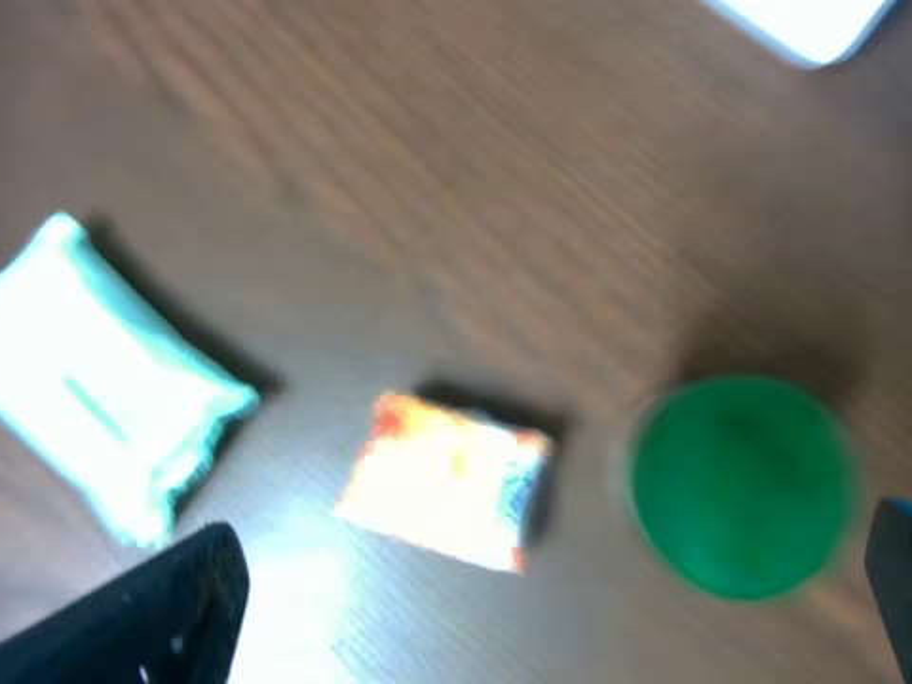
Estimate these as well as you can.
from the camera's view, the pale blue wipes pack is, relative to the green-lidded jar, on the left.
For the orange packet to get to the green-lidded jar, it must be dragged across the image to the right.
In this shot, the vertical image direction of the pale blue wipes pack with respect to the green-lidded jar is up.
The way the pale blue wipes pack must go, vertically in the frame, to land at the orange packet is down.
